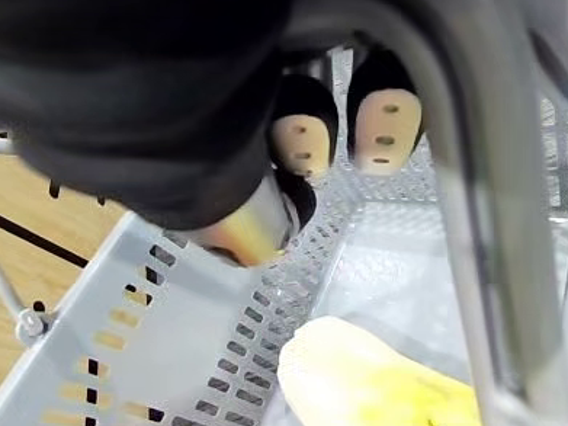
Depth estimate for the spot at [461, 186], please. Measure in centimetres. 6.1 cm
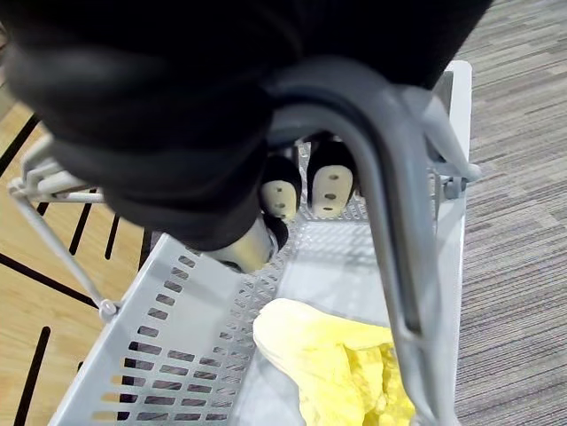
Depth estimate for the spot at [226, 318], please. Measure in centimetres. 31.6 cm
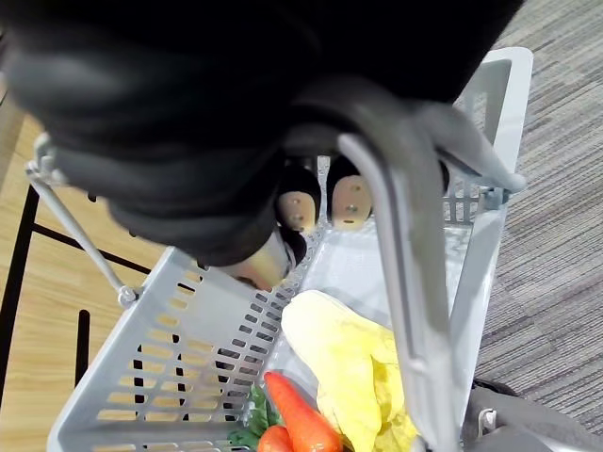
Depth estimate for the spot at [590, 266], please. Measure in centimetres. 53.1 cm
